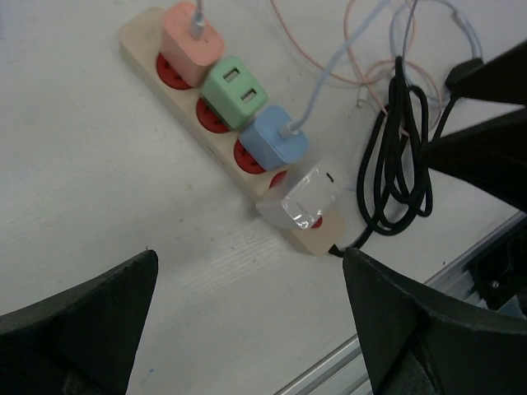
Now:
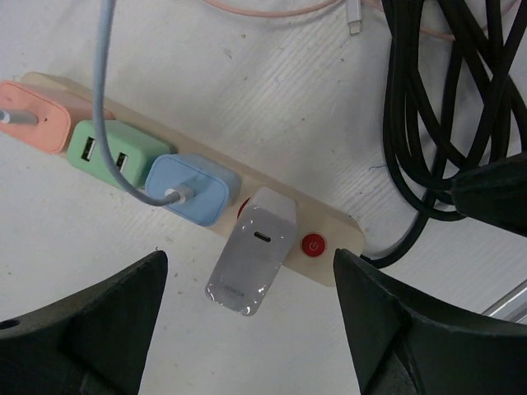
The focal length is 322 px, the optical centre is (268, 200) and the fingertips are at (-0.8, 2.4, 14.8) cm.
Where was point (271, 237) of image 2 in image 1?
[334, 180]
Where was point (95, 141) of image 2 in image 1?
[236, 73]
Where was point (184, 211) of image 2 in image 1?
[276, 146]
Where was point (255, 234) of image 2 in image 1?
[326, 174]
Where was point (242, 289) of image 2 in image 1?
[307, 208]
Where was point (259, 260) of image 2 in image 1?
[324, 192]
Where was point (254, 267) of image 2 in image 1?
[319, 195]
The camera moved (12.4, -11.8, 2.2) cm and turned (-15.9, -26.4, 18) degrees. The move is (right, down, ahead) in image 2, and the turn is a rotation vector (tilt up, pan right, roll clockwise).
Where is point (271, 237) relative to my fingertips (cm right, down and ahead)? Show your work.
Match in image 1: (334, 180)
Lens distortion: small
Without the rotation = (334, 180) rotated by (15.9, 26.4, -18) degrees = (500, 14)
Shift in x = 500 − 271 = 229 px
Pixels from centre = 500 − 268 = 232 px
Depth = (focal length × move right − pixels from centre × move ahead) ÷ shift = (322 × 12.4 − 232 × 2.2) ÷ 229 = (3992.8 − 510.4) ÷ 229 = 3482.4 ÷ 229 = 15.2 cm
Right of the camera = (x − centre x) × depth ÷ focal length = (271 − 268) × 15.2 ÷ 322 = 0.1 cm
Down from the camera = (y − centre y) × depth ÷ focal length = (237 − 200) × 15.2 ÷ 322 = 1.7 cm
Offset = (right, down, depth) − fingertips = (0.1, 1.7, 15.2) − (-0.8, 2.4, 14.8) = (0.9, -0.7, 0.4) cm
Between the fingers? maybe
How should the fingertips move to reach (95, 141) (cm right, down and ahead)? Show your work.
Match in image 1: (236, 73)
Lens distortion: small
Without the rotation = (236, 73) rotated by (15.9, 26.4, -18) degrees = (332, -58)
Shift in x = 332 − 95 = 237 px
Pixels from centre = 332 − 268 = 64 px
Depth = (focal length × move right − pixels from centre × move ahead) ÷ shift = (322 × 12.4 − 64 × 2.2) ÷ 237 = (3992.8 − 140.8) ÷ 237 = 3852 ÷ 237 = 16.3 cm
Right of the camera = (x − centre x) × depth ÷ focal length = (95 − 268) × 16.3 ÷ 322 = -8.8 cm
Down from the camera = (y − centre y) × depth ÷ focal length = (141 − 200) × 16.3 ÷ 322 = -3.0 cm
Offset = (right, down, depth) − fingertips = (-8.8, -3.0, 16.3) − (-0.8, 2.4, 14.8) = (-8.0, -5.4, 1.5) cm
Between the fingers? no
